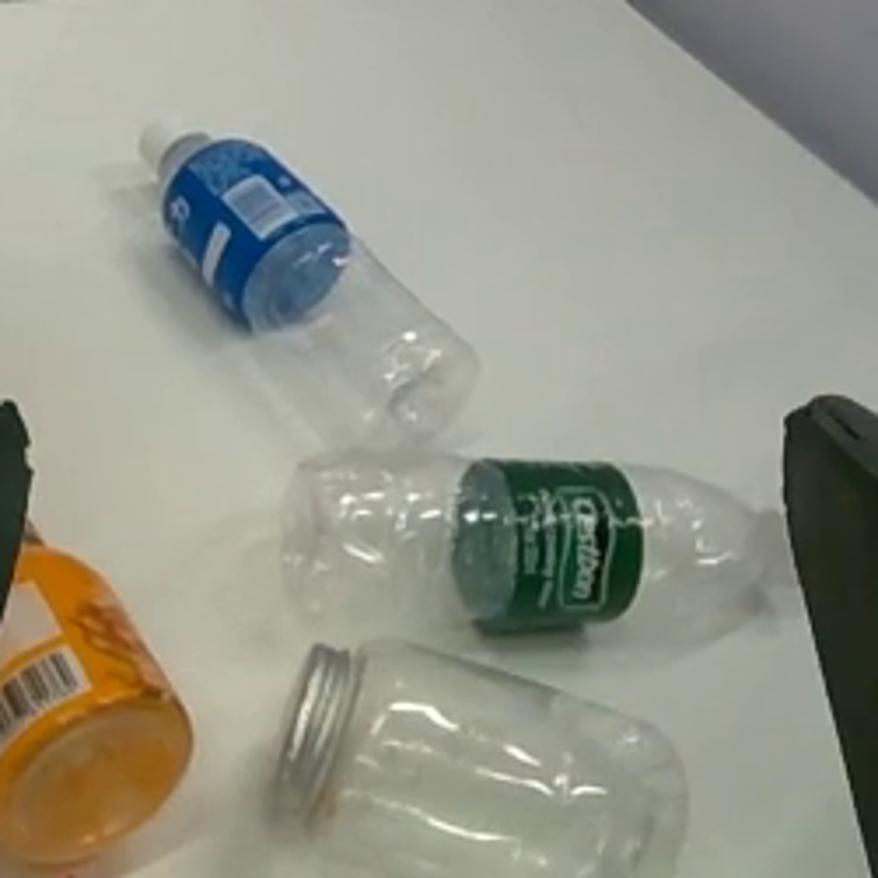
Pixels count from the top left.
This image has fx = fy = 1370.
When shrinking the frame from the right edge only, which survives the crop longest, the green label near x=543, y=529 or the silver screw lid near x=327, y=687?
the silver screw lid
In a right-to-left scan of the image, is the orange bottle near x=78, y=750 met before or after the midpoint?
after
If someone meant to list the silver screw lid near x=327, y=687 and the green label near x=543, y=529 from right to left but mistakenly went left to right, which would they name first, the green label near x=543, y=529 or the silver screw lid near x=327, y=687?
the silver screw lid
